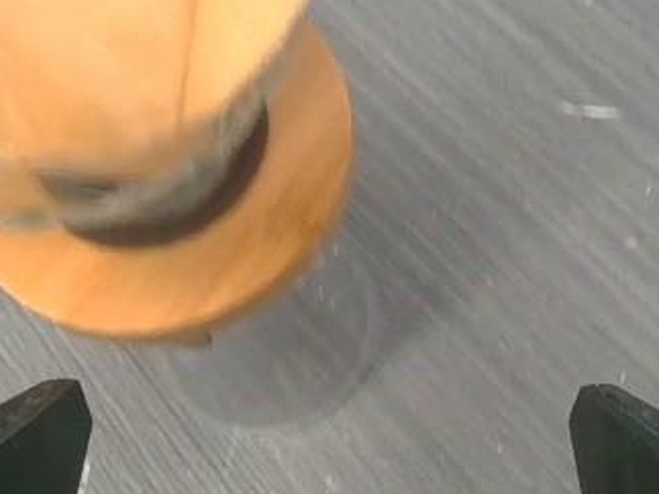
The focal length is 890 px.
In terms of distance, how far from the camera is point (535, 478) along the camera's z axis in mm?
312

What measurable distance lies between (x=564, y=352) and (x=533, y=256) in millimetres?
40

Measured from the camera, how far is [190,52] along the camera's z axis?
0.447ft

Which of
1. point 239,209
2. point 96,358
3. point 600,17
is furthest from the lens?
point 600,17

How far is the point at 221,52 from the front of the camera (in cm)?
13.6

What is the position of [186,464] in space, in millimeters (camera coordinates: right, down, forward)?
(-54, 83, 332)

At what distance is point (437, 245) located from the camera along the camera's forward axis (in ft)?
1.162

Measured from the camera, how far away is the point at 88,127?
13.3cm

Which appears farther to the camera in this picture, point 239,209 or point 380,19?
point 380,19

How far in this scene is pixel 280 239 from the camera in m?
0.202

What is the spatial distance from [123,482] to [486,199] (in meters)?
0.181

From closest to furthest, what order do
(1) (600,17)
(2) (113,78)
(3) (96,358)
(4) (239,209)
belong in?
(2) (113,78) → (4) (239,209) → (3) (96,358) → (1) (600,17)

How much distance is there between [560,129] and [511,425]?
0.126m

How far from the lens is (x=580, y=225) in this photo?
0.349m

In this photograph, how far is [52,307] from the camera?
0.666ft

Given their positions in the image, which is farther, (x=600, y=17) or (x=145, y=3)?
(x=600, y=17)

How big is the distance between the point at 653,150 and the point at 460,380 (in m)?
0.125

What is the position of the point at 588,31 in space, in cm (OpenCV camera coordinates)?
(11.2, -9.3, 38.5)

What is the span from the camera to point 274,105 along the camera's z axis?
21.6 centimetres

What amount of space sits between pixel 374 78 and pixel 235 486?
0.601 ft

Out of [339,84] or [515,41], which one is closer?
[339,84]

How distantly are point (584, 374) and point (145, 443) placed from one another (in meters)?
0.168

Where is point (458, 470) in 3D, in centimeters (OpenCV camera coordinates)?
(4.7, 8.2, 31.7)
